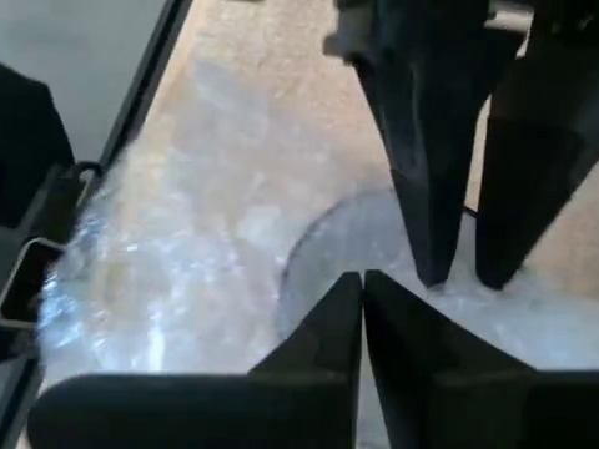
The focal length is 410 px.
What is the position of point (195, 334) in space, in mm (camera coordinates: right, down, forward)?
(-58, 62, 233)

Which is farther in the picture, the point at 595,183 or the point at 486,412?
the point at 595,183

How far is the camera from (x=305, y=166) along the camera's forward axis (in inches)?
10.25

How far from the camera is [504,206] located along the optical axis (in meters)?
0.131

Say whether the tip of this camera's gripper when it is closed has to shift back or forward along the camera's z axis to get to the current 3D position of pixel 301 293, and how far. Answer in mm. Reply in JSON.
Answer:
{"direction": "forward", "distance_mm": 127}

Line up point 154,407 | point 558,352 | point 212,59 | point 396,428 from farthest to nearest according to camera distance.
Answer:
point 212,59 → point 558,352 → point 396,428 → point 154,407

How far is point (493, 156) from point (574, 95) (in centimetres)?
2.9

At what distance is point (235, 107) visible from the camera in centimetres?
27.7

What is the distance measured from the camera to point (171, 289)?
0.242 metres

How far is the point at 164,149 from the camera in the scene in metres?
0.271

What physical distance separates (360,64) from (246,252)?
0.156 metres

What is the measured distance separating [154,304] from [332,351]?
19.9cm

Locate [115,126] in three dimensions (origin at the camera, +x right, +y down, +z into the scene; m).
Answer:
(-0.126, -0.067, 0.287)

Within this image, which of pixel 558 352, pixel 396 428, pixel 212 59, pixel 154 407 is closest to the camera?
pixel 154 407

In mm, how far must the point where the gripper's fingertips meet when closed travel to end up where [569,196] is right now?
74

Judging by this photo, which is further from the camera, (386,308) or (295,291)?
(295,291)

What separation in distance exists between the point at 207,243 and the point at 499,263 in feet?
0.551

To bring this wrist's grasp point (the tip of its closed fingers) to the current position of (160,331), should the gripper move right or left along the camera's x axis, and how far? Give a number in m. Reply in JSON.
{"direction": "left", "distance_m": 0.096}

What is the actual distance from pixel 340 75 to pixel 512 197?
0.182 meters

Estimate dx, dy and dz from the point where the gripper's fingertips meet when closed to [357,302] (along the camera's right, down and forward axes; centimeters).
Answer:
(-0.6, -0.3, -2.3)

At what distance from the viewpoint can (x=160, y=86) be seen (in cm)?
28.8

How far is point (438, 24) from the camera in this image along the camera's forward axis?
90mm

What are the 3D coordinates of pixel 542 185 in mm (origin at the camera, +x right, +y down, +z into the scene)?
(75, -12, 120)

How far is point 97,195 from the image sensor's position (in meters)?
0.261

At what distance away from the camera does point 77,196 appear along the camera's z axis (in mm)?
246

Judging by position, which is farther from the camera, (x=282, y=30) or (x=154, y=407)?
(x=282, y=30)

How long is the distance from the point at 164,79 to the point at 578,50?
25.6 centimetres
